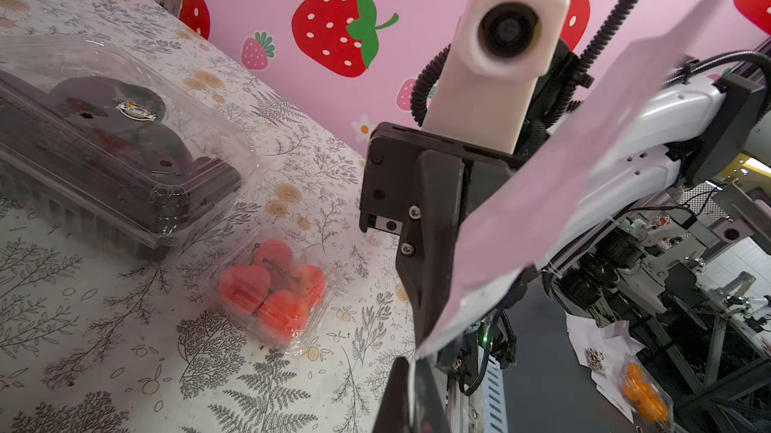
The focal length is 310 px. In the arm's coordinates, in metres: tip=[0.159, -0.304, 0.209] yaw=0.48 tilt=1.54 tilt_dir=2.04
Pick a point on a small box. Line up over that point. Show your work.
Small box: pixel (102, 147)
Where the gripper would land: below the image
Error right in the image ≈ -0.199 m
Error up in the image ≈ 0.153 m
Image right, in the arm's axes = (cos(yaw), sin(yaw)) = (cos(0.48), sin(0.48)) = (0.887, 0.462)
Image up, in the arm's axes = (-sin(yaw), cos(yaw)) = (-0.462, 0.887)
Move = error right × image right + error up × image up = -0.199 × (0.887, 0.462) + 0.153 × (-0.462, 0.887) = (-0.247, 0.044) m
Target = tip + move = (0.159, -0.304) + (-0.247, 0.044) = (-0.088, -0.260) m
Length of the move = √((-0.247)² + 0.044²) = 0.251 m
Lined up already (within 0.02 m)? 0.251 ≥ 0.02, so no
